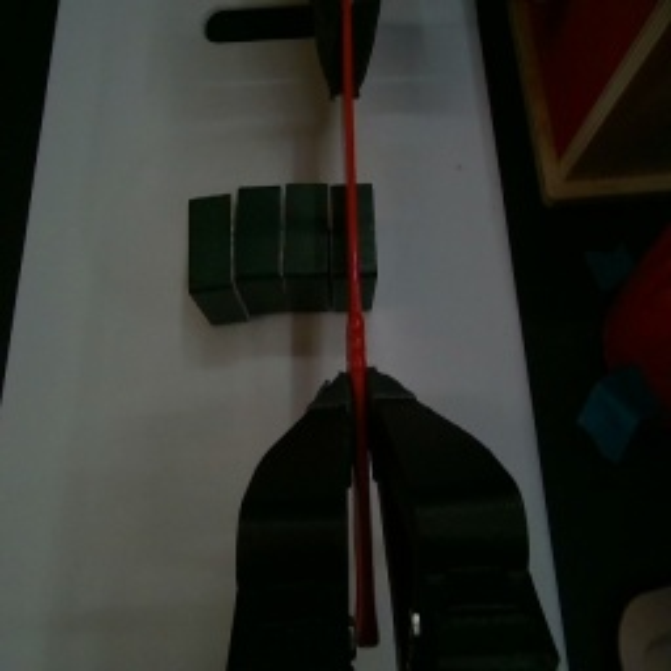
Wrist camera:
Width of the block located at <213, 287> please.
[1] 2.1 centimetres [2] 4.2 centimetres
[1] 2.1 centimetres
